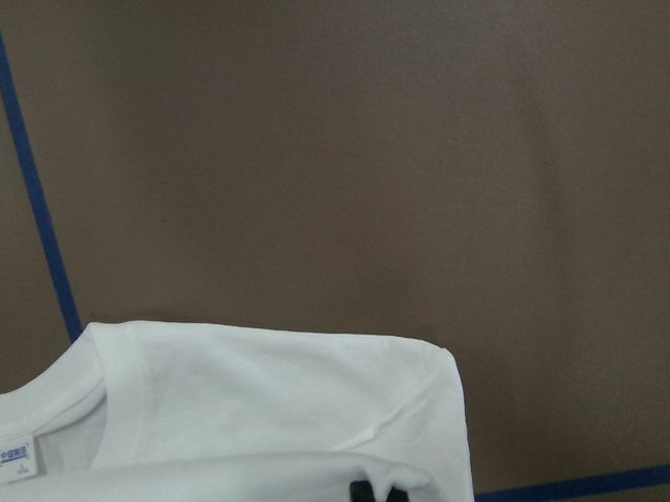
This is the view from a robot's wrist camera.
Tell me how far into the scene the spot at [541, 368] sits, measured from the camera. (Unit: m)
around 0.242 m
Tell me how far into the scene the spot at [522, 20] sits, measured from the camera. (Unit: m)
around 0.232 m
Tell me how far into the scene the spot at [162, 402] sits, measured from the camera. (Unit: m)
around 0.278 m
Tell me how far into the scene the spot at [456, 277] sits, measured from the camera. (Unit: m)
around 0.246 m
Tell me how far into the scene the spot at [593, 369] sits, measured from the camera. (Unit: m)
around 0.238 m
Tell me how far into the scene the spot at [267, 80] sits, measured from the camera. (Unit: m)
around 0.255 m
